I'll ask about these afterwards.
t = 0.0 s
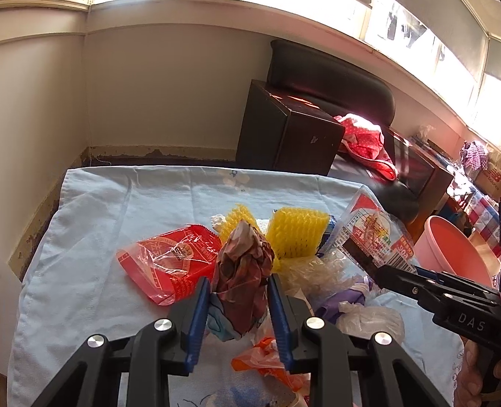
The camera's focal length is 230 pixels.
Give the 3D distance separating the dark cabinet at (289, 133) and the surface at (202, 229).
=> 46.2 centimetres
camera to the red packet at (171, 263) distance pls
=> 17.7 centimetres
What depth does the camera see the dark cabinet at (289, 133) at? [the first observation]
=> 59.7 centimetres
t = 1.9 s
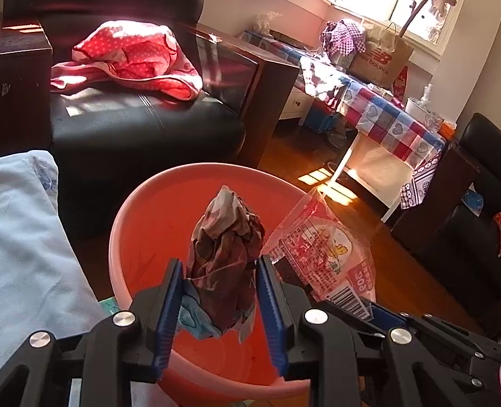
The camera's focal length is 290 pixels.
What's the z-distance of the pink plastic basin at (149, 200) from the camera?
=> 23.3 centimetres
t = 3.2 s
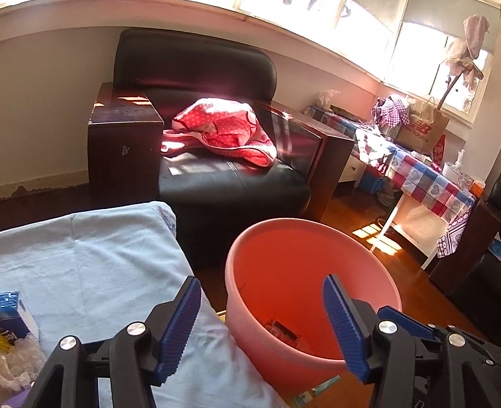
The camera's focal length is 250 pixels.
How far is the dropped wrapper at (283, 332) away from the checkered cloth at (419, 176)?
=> 122.4 centimetres
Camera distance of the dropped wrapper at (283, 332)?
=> 39.7 centimetres
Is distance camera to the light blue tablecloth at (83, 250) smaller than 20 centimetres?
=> Nope
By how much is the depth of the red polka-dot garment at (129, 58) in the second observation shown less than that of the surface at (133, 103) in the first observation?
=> 35.5 centimetres
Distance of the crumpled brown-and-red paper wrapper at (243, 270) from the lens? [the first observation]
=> 10.6 centimetres
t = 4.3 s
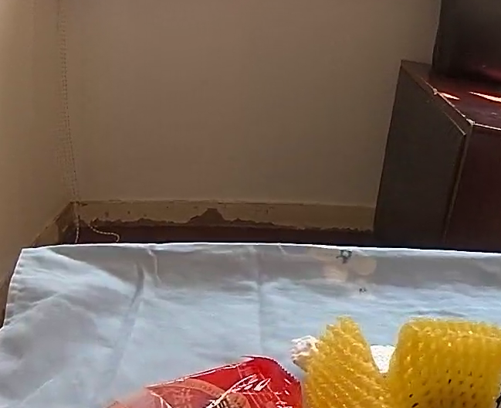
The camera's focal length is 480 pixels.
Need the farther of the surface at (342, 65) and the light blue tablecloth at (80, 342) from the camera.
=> The surface at (342, 65)
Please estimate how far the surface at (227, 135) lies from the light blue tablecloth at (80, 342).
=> 111.1 centimetres
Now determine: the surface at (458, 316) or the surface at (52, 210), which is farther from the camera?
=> The surface at (52, 210)
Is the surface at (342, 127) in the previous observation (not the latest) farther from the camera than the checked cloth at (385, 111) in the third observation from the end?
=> Yep
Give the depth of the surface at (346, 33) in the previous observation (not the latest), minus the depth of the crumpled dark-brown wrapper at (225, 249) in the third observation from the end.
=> 139.0 centimetres
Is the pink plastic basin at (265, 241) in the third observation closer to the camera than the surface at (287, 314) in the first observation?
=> Nope
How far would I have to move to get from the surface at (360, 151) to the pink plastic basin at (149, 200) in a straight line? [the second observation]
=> 138.8 centimetres
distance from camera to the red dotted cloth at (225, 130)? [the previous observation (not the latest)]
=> 90.9 centimetres
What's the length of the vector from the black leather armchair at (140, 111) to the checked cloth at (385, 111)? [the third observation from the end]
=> 108.2 centimetres
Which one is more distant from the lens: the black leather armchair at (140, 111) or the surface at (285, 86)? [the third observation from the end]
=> The surface at (285, 86)
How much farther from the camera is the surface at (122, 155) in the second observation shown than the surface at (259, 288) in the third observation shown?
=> 19.5 centimetres
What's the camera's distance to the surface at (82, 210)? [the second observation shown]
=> 59.6 centimetres
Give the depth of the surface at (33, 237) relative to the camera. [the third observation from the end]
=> 17.8 centimetres
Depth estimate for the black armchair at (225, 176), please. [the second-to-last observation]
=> 77.8 centimetres
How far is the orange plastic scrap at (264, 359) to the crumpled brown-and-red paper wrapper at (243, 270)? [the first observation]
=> 7.0 centimetres
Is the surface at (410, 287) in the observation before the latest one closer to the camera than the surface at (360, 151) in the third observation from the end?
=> Yep
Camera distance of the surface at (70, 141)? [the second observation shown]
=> 49.5 centimetres
